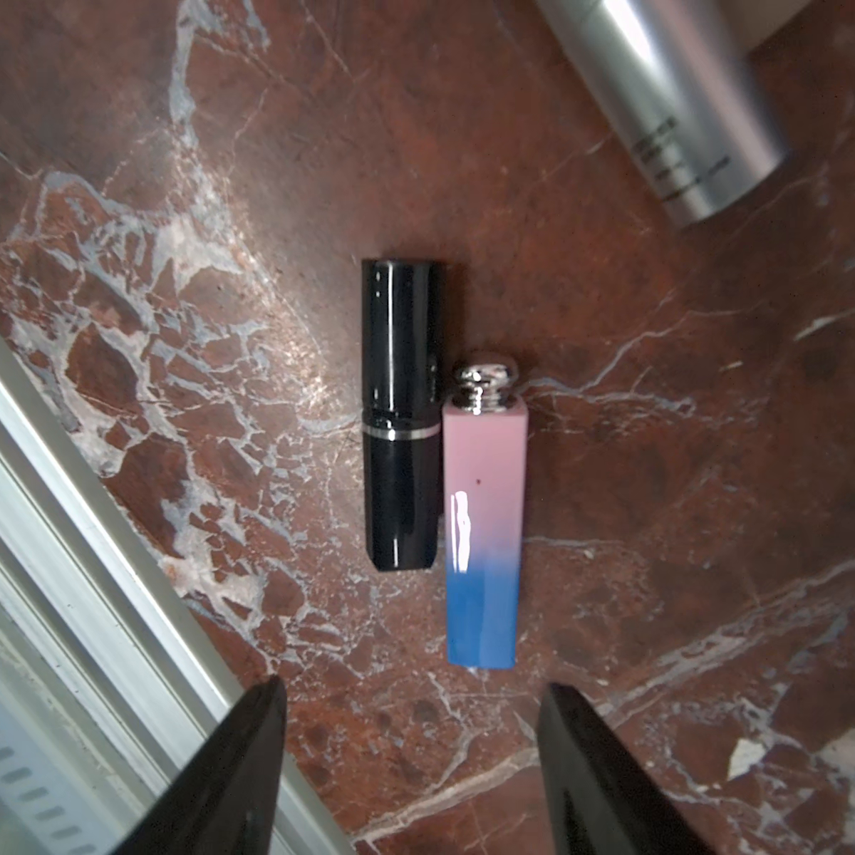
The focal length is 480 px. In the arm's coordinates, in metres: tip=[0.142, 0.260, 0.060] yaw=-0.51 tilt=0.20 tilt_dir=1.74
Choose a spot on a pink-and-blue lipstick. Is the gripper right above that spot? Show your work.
Pink-and-blue lipstick: at (484, 511)
Going straight down, the gripper lands at: (433, 550)
Error right in the image ~ 0.015 m
Error up in the image ~ 0.023 m
Image right, in the arm's axes = (cos(yaw), sin(yaw)) = (cos(-0.51), sin(-0.51)) = (0.873, -0.488)
Image up, in the arm's axes = (-sin(yaw), cos(yaw)) = (0.488, 0.873)
Move = error right * image right + error up * image up = 0.015 * (0.873, -0.488) + 0.023 * (0.488, 0.873) = (0.024, 0.013) m
New position = tip + move = (0.142, 0.260) + (0.024, 0.013) = (0.166, 0.273) m
Length of the move = sqrt(0.024**2 + 0.013**2) = 0.027 m
Lined up (within 0.02 m)? 0.027 >= 0.02, so no
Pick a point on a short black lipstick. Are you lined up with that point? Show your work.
Short black lipstick: at (400, 415)
Going straight down, the gripper lands at: (433, 550)
Error right in the image ~ -0.007 m
Error up in the image ~ 0.044 m
Image right, in the arm's axes = (cos(yaw), sin(yaw)) = (cos(-0.51), sin(-0.51)) = (0.873, -0.488)
Image up, in the arm's axes = (-sin(yaw), cos(yaw)) = (0.488, 0.873)
Move = error right * image right + error up * image up = -0.007 * (0.873, -0.488) + 0.044 * (0.488, 0.873) = (0.015, 0.042) m
New position = tip + move = (0.142, 0.260) + (0.015, 0.042) = (0.157, 0.302) m
Length of the move = sqrt(0.015**2 + 0.042**2) = 0.045 m
Lined up (within 0.02 m)? 0.045 >= 0.02, so no
